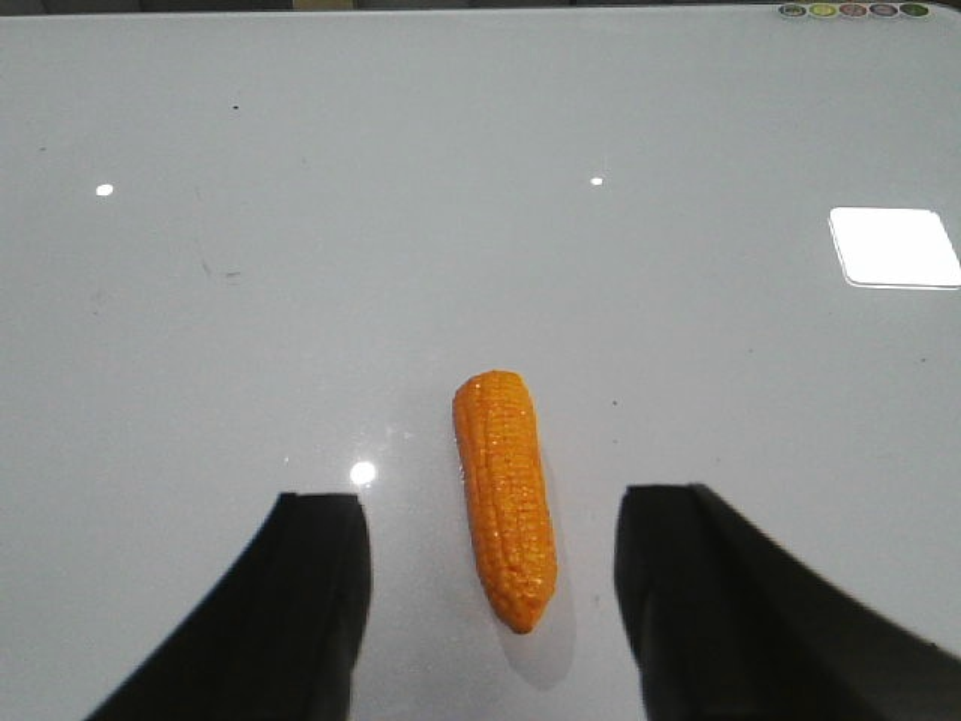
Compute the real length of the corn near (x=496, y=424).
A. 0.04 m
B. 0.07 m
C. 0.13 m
C. 0.13 m
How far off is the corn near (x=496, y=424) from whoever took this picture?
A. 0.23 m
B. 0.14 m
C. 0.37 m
C. 0.37 m
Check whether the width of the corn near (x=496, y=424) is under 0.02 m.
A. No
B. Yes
A. No
